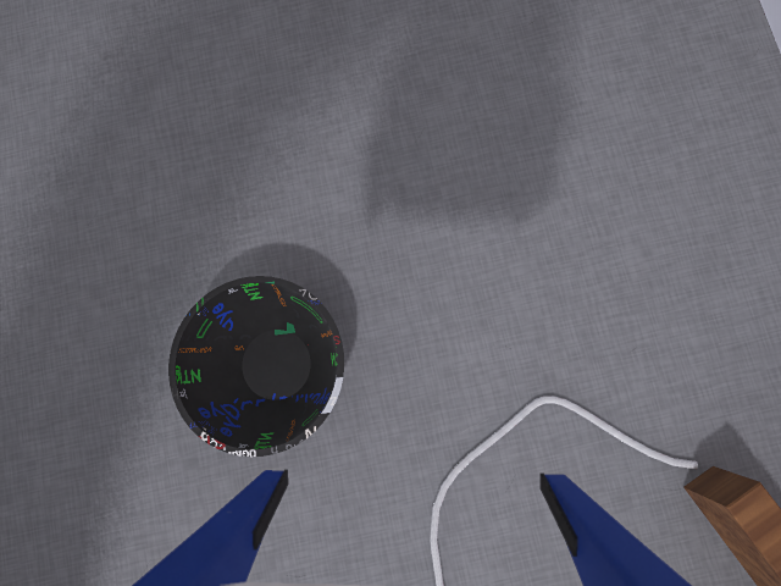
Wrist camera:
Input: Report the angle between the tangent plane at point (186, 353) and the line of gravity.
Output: Roughly 18 deg
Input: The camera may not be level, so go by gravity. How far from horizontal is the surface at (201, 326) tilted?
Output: Roughly 67 deg
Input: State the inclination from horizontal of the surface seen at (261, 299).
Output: Roughly 60 deg
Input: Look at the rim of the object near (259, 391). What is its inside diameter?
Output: Roughly 9.0 centimetres
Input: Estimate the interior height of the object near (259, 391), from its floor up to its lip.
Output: Roughly 4.0 centimetres
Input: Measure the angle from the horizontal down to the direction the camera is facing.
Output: Roughly 81 deg
